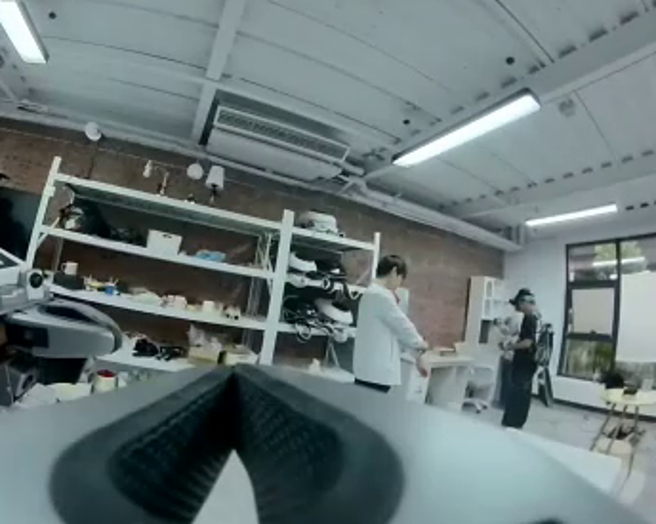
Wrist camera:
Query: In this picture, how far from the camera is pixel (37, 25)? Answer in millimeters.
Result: 852 millimeters.
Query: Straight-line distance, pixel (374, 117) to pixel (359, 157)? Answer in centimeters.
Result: 65 centimeters.
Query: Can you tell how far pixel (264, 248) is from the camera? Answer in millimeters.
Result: 2472 millimeters.
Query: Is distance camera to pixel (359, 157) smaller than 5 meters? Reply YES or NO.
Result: YES.
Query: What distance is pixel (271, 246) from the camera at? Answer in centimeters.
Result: 245 centimeters.
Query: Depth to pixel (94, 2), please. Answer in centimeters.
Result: 89 centimeters.
